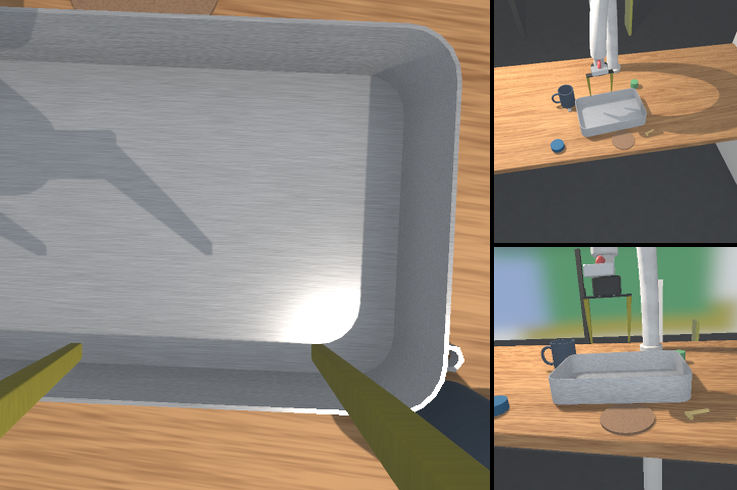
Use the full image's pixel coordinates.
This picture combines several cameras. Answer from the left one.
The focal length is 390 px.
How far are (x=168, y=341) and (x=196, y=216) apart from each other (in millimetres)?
83

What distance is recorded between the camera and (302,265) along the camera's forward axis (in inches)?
9.96

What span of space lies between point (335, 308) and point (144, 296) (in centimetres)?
12.3

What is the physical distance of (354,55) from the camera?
9.00 inches

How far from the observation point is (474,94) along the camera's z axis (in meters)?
0.263

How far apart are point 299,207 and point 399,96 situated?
0.094 meters

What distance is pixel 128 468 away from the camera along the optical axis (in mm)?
250

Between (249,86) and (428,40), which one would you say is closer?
(428,40)

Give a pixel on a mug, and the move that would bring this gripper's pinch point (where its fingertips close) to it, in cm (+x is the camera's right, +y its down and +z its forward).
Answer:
(488,434), offset (13.7, 4.8, 3.9)

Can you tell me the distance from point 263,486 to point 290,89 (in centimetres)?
25.8

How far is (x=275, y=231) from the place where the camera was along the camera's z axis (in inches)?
9.90

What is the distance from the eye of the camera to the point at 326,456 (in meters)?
0.259

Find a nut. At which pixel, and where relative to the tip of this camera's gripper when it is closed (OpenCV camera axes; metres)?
(454, 358), offset (0.153, 0.029, 0.101)

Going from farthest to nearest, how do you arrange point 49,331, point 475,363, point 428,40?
point 475,363 > point 49,331 > point 428,40

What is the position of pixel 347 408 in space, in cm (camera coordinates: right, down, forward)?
(3.0, 4.8, 11.6)

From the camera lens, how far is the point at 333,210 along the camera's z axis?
25.4 centimetres

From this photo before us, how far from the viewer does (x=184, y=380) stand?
224 millimetres

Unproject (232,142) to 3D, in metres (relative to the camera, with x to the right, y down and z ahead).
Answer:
(-0.008, -0.066, 0.249)

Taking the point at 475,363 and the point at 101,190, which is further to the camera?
the point at 475,363

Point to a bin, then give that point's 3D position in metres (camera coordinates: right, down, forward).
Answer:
(170, 204), at (-0.048, -0.026, 0.246)
